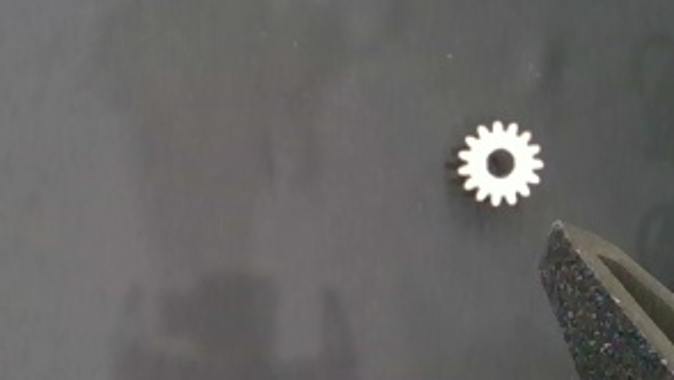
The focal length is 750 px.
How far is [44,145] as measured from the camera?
0.397 metres

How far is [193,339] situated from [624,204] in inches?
9.63

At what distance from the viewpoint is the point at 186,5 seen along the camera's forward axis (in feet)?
1.358

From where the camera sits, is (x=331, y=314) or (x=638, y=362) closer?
(x=638, y=362)

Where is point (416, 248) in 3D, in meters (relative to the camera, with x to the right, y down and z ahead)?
(0.041, 0.033, 0.420)

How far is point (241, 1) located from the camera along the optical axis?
0.418 m

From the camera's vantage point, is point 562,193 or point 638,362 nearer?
point 638,362

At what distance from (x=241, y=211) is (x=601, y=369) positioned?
310 millimetres

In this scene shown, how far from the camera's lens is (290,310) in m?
0.408

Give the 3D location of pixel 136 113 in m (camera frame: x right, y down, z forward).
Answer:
(-0.111, -0.043, 0.405)

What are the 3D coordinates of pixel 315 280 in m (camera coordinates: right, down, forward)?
(-0.013, 0.050, 0.411)

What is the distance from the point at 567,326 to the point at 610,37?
1.153ft

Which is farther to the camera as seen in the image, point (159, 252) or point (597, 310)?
point (159, 252)

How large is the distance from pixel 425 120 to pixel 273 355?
15.3 centimetres

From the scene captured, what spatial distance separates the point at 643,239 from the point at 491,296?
3.40 inches

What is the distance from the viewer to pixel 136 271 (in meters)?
0.398

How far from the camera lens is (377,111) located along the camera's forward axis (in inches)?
16.66

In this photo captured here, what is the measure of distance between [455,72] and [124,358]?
24.0cm

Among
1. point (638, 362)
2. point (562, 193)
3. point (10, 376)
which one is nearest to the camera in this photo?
point (638, 362)

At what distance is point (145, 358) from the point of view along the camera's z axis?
395mm

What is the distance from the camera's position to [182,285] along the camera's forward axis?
40.1 cm

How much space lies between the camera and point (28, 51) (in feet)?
1.312

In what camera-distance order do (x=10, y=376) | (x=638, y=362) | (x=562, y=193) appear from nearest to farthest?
(x=638, y=362) → (x=10, y=376) → (x=562, y=193)
